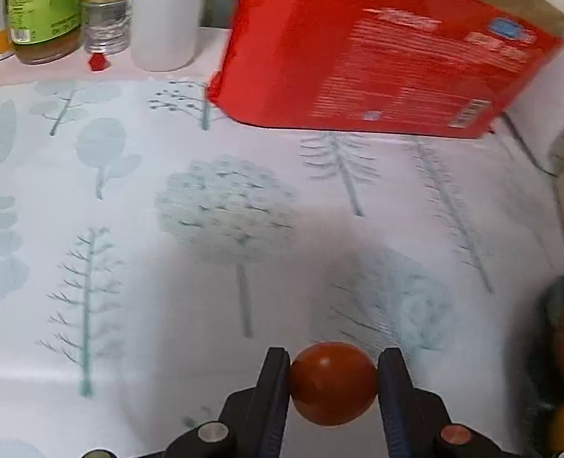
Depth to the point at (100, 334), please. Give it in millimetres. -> 171 millimetres
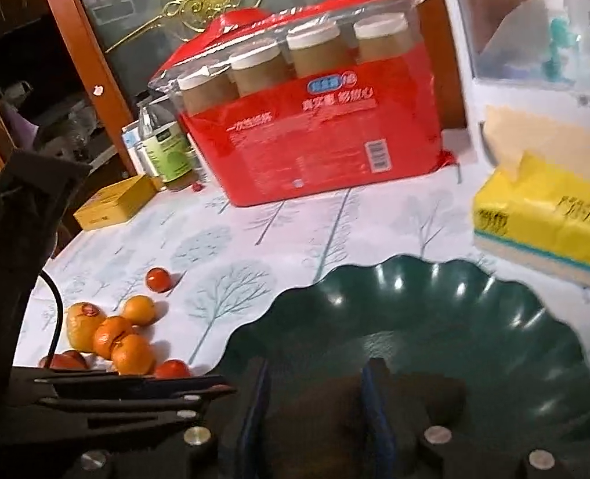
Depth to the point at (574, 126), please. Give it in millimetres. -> 222 millimetres
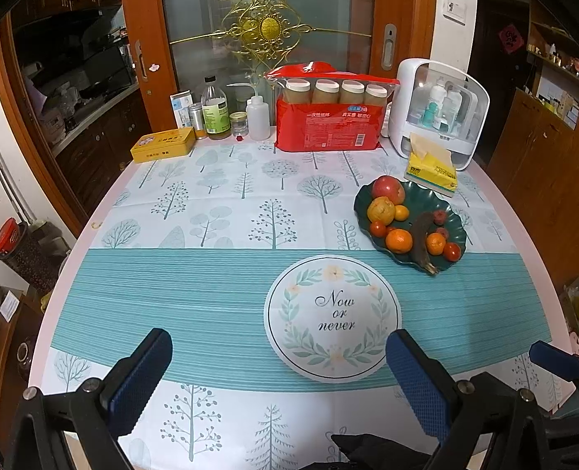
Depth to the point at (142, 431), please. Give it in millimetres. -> 217 millimetres
